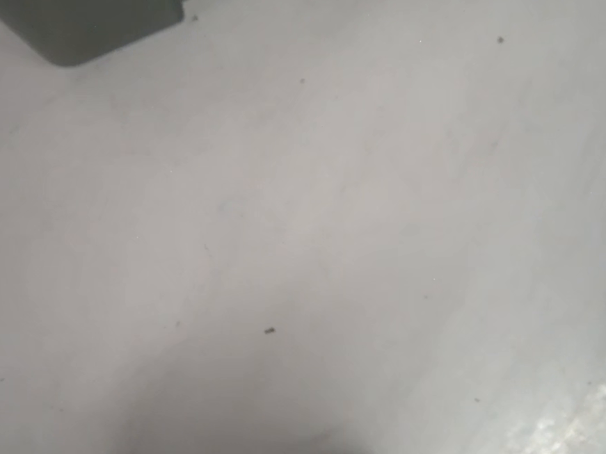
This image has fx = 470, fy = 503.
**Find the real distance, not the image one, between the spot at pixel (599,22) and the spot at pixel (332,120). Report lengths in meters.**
0.057 meters

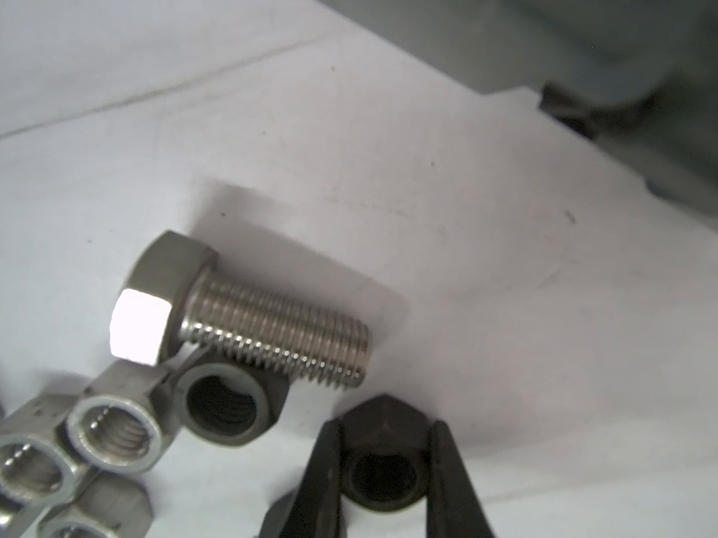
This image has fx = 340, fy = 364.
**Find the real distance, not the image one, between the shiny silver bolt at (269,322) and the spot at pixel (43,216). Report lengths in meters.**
0.060 meters

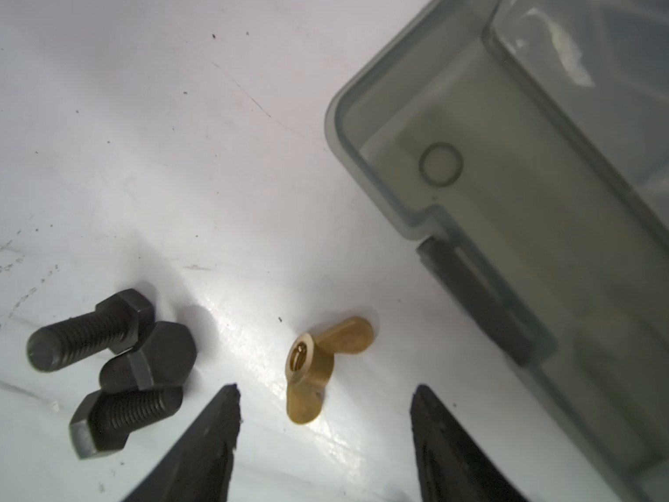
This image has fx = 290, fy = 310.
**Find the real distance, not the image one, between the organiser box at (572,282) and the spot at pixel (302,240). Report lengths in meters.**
0.099 meters

